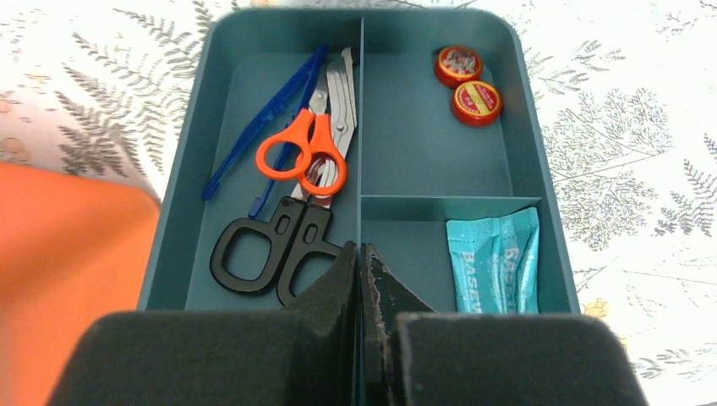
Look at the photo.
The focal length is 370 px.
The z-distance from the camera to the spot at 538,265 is 16.0 cm.
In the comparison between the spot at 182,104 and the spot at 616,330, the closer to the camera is the spot at 182,104.
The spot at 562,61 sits 21.1 cm from the camera.
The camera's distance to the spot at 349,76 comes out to 19.4 cm.
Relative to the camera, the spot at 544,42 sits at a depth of 20.8 cm.
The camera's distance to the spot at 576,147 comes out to 22.6 cm.
